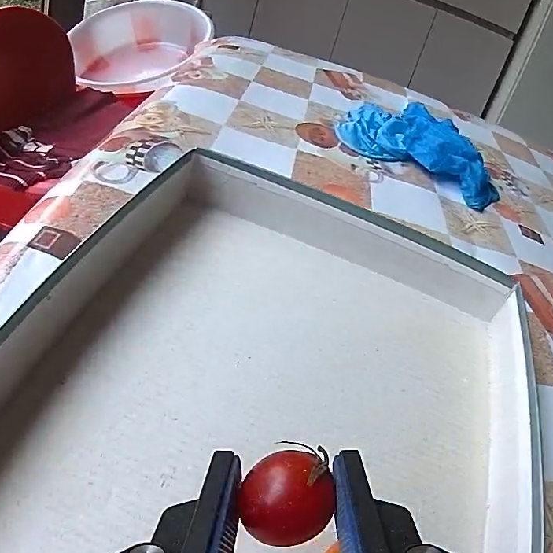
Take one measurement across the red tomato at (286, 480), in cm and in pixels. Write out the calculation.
Real span ≈ 2.7 cm
Edge pixels: (286, 442), (286, 547)
Span in pixels = 547 − 442 = 105 px
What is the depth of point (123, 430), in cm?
17.6
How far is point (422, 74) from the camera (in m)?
1.46
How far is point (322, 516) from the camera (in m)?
0.11
